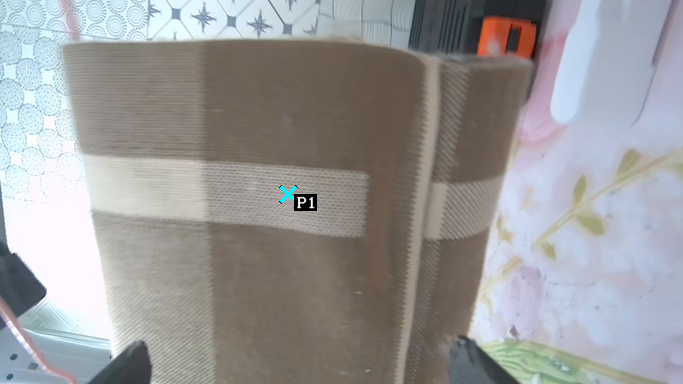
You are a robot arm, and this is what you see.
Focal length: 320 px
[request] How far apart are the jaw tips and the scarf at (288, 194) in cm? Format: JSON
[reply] {"result_cm": 7.2}
